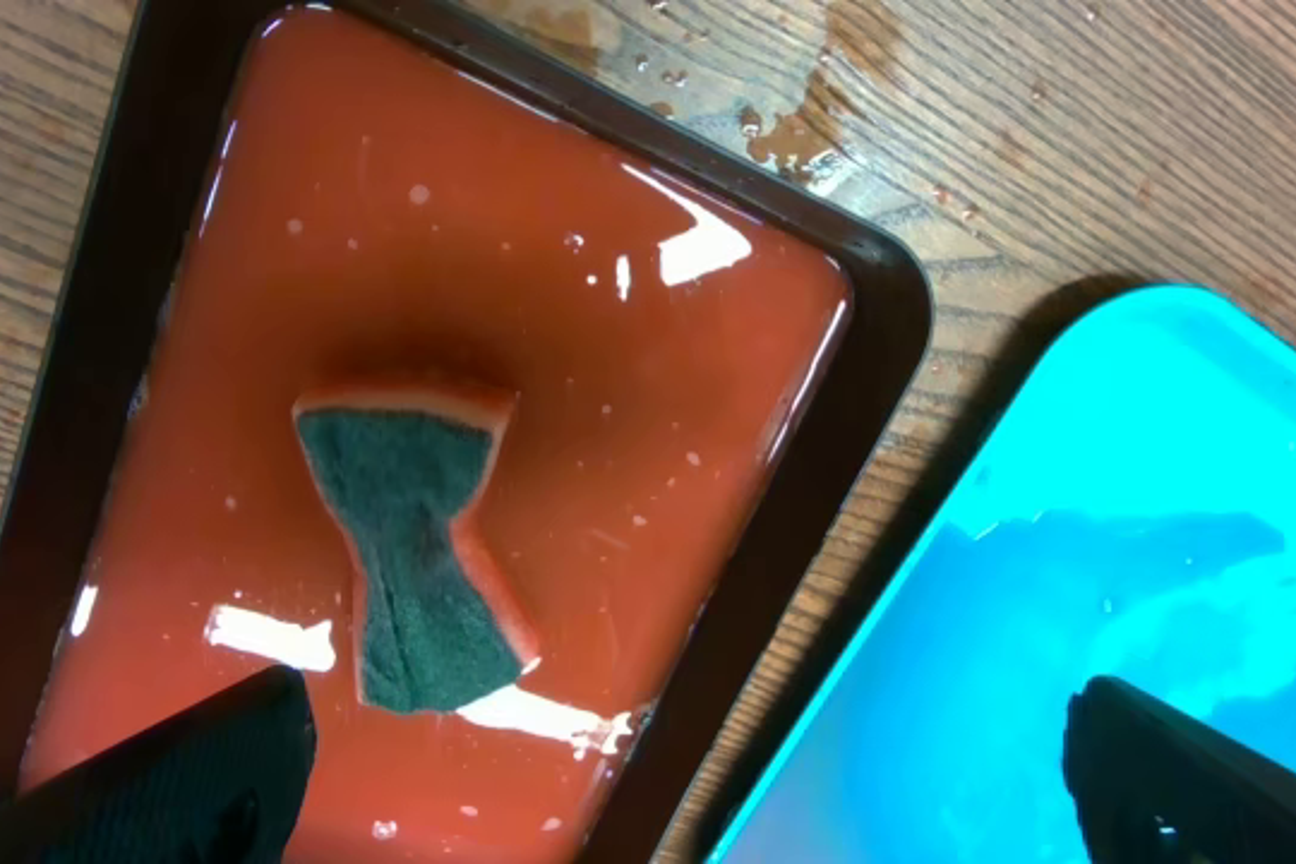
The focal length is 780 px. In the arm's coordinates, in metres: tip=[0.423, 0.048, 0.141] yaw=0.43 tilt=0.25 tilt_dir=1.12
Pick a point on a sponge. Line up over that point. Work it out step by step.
Sponge: pixel (404, 435)
Spot straight below the gripper: (593, 409)
Error right in the picture ≈ -0.049 m
Error up in the picture ≈ 0.003 m
Picture right, in the arm's axes = (cos(yaw), sin(yaw)) = (cos(0.43), sin(0.43)) = (0.909, 0.417)
Picture up, in the arm's axes = (-sin(yaw), cos(yaw)) = (-0.417, 0.909)
Move = error right × picture right + error up × picture up = -0.049 × (0.909, 0.417) + 0.003 × (-0.417, 0.909) = (-0.046, -0.018) m
New position = tip + move = (0.423, 0.048) + (-0.046, -0.018) = (0.377, 0.030) m
Length of the move = √((-0.046)² + (-0.018)²) = 0.049 m
Lined up before the move (within 0.02 m)? 0.049 ≥ 0.02, so no
